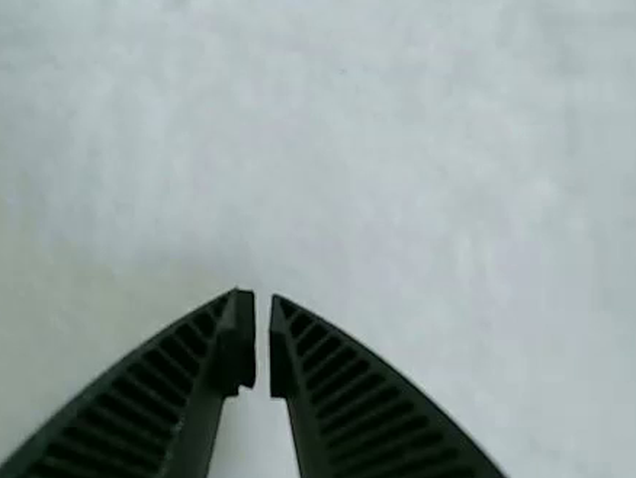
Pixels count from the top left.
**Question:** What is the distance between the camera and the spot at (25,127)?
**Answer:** 0.170 m

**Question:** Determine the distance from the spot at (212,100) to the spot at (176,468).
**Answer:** 0.103 m

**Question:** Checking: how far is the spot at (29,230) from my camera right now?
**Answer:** 0.165 m

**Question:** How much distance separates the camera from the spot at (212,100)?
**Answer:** 0.168 m

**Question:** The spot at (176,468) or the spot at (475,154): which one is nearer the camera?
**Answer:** The spot at (176,468)

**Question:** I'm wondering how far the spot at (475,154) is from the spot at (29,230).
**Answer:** 0.114 m

